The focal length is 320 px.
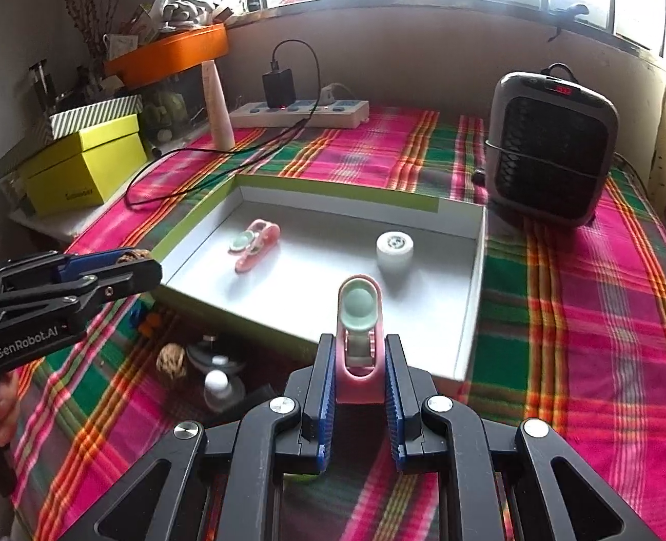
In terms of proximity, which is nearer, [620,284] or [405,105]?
[620,284]

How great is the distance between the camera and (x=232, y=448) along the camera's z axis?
0.065 meters

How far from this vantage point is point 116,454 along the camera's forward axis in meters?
0.149

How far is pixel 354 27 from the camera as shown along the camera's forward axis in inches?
18.26

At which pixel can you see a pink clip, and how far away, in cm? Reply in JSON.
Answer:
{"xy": [358, 331], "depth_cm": 11.3}

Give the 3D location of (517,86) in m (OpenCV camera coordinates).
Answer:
(0.147, -0.150, 0.192)

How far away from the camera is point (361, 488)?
133 millimetres

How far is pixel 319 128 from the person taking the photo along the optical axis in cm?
45.6

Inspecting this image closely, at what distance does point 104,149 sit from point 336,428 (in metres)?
0.523

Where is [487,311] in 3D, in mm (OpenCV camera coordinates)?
(106, 29, 197)

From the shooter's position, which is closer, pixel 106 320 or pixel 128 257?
pixel 128 257

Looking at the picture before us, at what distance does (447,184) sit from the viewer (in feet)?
0.998

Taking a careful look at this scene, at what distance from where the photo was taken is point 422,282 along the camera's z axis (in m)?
0.220

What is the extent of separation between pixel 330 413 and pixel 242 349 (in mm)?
115

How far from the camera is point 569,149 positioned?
190 millimetres

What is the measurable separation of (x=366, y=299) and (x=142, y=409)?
0.177m

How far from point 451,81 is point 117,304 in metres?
0.602

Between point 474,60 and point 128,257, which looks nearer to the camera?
point 128,257
